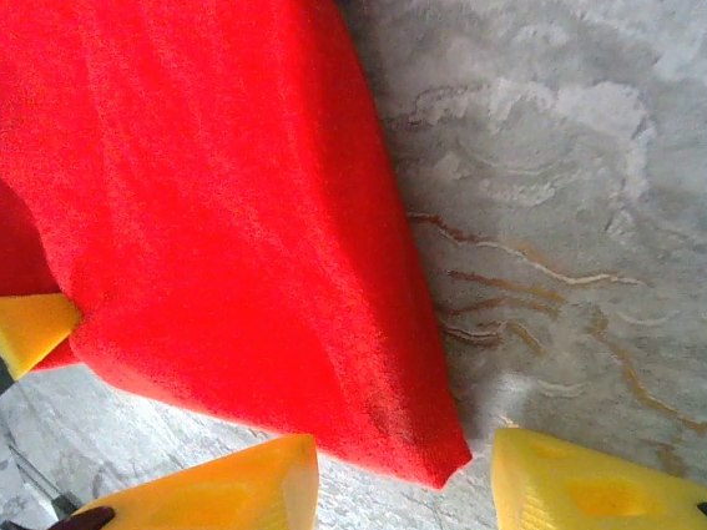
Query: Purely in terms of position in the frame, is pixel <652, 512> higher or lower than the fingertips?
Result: In the frame, pixel <652, 512> appears lower than the fingertips.
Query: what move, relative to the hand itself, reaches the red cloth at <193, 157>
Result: It's 51 mm left, 46 mm up and 50 mm forward.
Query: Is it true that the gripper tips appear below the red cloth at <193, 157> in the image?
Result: Yes.
